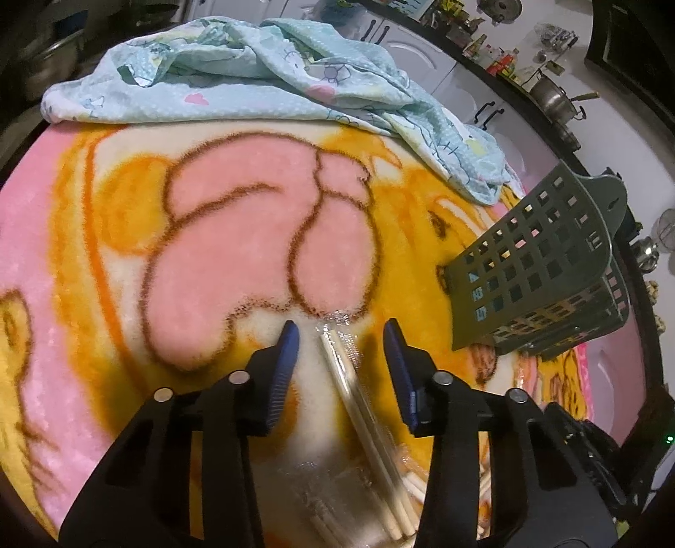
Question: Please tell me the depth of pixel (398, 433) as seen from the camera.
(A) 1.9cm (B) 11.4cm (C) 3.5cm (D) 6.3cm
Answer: B

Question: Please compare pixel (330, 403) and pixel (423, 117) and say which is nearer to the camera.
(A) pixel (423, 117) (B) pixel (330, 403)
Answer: B

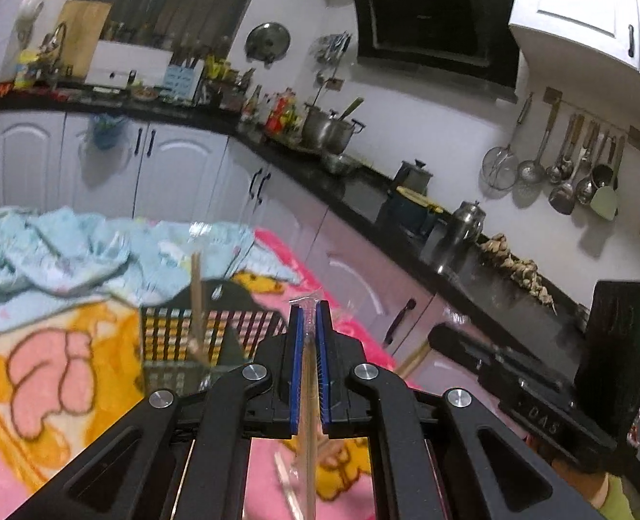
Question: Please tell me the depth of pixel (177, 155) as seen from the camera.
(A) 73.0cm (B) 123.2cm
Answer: B

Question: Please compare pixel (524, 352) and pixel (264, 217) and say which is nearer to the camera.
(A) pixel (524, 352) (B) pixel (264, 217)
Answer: A

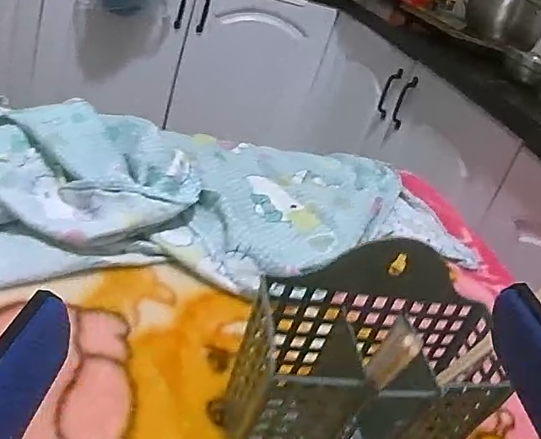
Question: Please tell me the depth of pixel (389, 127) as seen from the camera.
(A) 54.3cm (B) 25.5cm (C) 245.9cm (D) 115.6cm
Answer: D

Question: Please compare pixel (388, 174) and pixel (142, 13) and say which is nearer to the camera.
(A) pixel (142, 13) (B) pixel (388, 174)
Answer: B

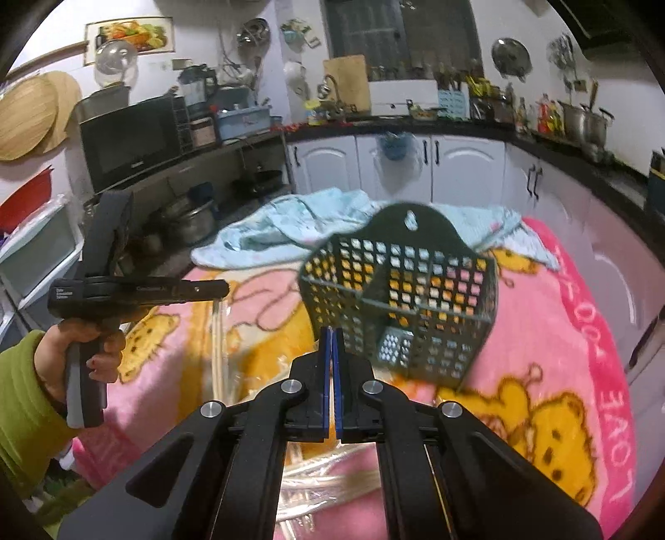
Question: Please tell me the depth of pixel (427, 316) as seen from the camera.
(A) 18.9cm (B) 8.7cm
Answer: A

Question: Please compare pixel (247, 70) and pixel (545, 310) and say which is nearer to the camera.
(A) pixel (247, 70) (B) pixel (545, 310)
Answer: B

